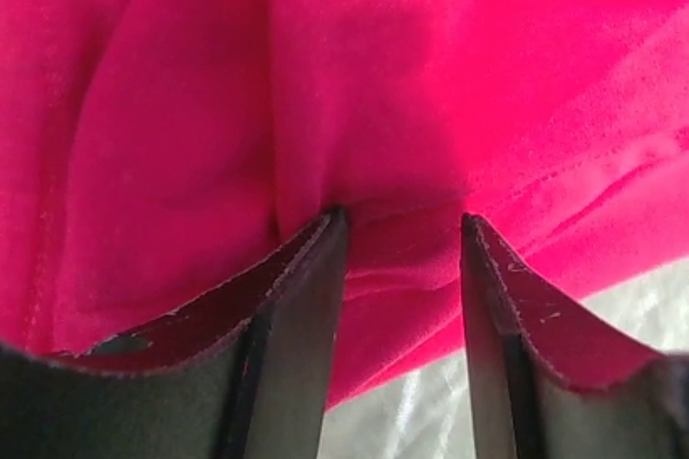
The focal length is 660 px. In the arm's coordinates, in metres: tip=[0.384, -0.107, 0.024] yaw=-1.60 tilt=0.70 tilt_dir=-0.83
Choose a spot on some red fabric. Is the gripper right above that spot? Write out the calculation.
Red fabric: at (619, 2)
Going straight down, the gripper lands at: (395, 222)
Error right in the picture ≈ 0.060 m
Error up in the picture ≈ 0.046 m
Picture right, in the arm's axes = (cos(yaw), sin(yaw)) = (cos(-1.60), sin(-1.60)) = (-0.029, -1.000)
Picture up, in the arm's axes = (-sin(yaw), cos(yaw)) = (1.000, -0.029)
Move = error right × picture right + error up × picture up = 0.060 × (-0.029, -1.000) + 0.046 × (1.000, -0.029) = (0.044, -0.061) m
New position = tip + move = (0.384, -0.107) + (0.044, -0.061) = (0.428, -0.168) m
Length of the move = √(0.044² + (-0.061)²) = 0.075 m
Lined up (within 0.02 m)? 0.075 ≥ 0.02, so no
